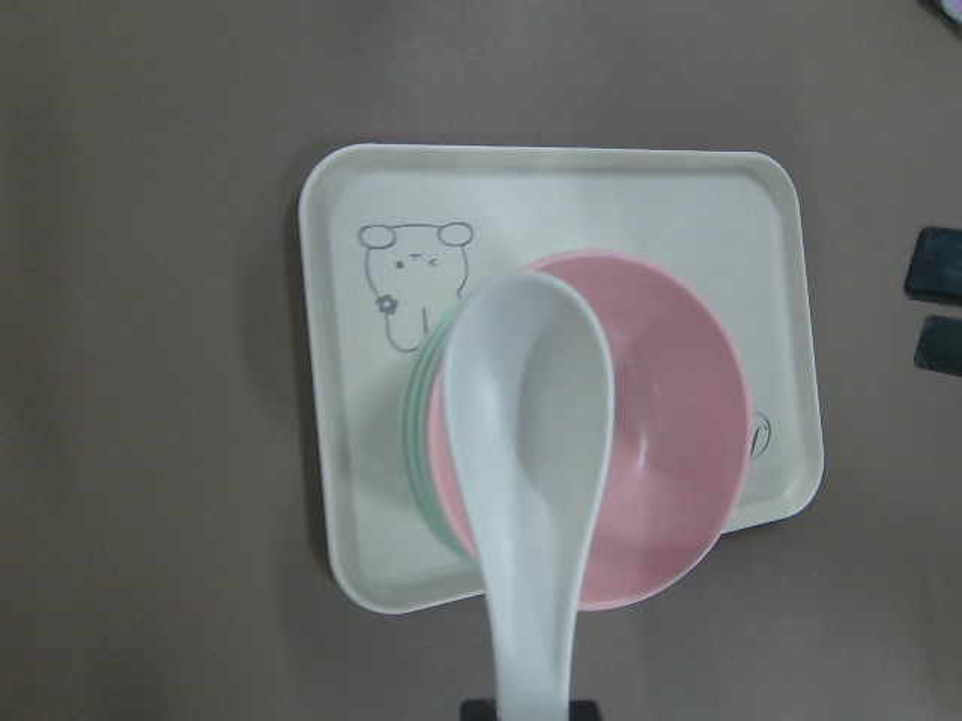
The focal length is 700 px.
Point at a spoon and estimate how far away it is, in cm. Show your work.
Pixel: (529, 394)
Opposite edges: (463, 496), (600, 496)
Apparent size = 600 - 463 = 137 px
True size ≈ 3.1 cm
Distance from the camera = focal length * true size / apparent size = 700 * 3.1 / 137 = 15.8 cm
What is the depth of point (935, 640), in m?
0.489
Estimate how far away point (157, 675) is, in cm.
29.9
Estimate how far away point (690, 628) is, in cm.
40.8
